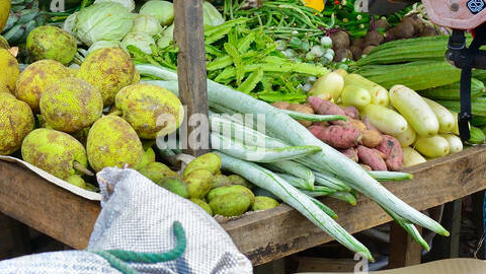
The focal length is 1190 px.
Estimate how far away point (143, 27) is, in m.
4.984
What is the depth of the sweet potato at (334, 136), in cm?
430.5
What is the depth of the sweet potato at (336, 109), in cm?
447.3
